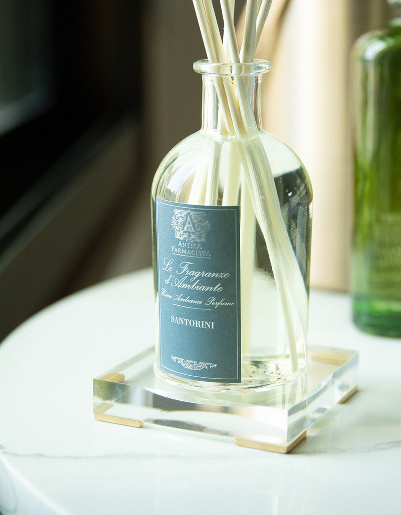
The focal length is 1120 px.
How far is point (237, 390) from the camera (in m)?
0.56
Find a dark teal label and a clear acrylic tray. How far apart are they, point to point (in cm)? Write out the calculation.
Dark teal label: pixel (199, 291), depth ≈ 55.2 cm
Clear acrylic tray: pixel (229, 407), depth ≈ 55.4 cm
Offset across the image ≈ 5.9 cm
Depth offset = 55.4 - 55.2 = 0.2 cm
Total distance = sqrt(offset across the image^2 + depth offset^2) = sqrt(5.9^2 + 0.2^2) = 5.9 cm
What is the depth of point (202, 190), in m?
0.56
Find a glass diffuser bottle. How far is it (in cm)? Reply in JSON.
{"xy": [231, 243], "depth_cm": 54.5}
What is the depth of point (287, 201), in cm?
56.0
